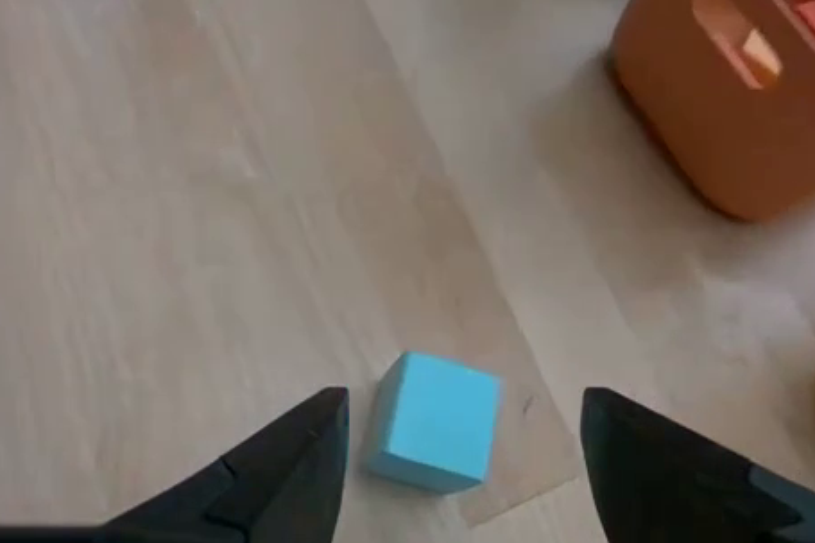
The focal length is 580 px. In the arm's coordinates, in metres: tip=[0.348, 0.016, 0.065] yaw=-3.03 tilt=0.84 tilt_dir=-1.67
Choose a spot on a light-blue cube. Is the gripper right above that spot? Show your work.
Light-blue cube: pixel (436, 422)
Spot straight below the gripper: (409, 457)
Offset right in the picture ≈ 0.007 m
Offset up in the picture ≈ 0.009 m
Picture right, in the arm's axes = (cos(yaw), sin(yaw)) = (cos(-3.03), sin(-3.03)) = (-0.994, -0.111)
Picture up, in the arm's axes = (-sin(yaw), cos(yaw)) = (0.111, -0.994)
Move = offset right × picture right + offset up × picture up = 0.007 × (-0.994, -0.111) + 0.009 × (0.111, -0.994) = (-0.006, -0.010) m
New position = tip + move = (0.348, 0.016) + (-0.006, -0.010) = (0.342, 0.006) m
Length of the move = √((-0.006)² + (-0.010)²) = 0.012 m
Lined up (within 0.02 m)? 0.012 < 0.02, so yes
